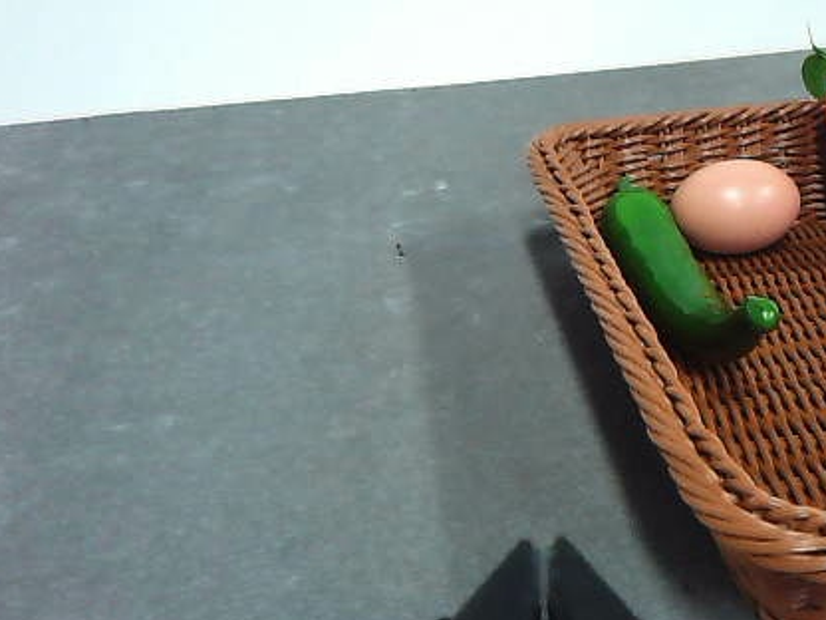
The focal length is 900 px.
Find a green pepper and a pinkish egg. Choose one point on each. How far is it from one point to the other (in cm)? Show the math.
Green pepper: pixel (717, 330), depth ≈ 33.1 cm
Pinkish egg: pixel (735, 205), depth ≈ 40.5 cm
Difference in the image plane ≈ 6.2 cm
Depth difference = 40.5 - 33.1 = 7.4 cm
Straight-line distance = √(difference in the image plane² + depth difference²) = √(6.2² + 7.4²) = 9.7 cm
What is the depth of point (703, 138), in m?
0.448
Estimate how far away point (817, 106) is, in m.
0.449
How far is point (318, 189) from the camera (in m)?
0.548
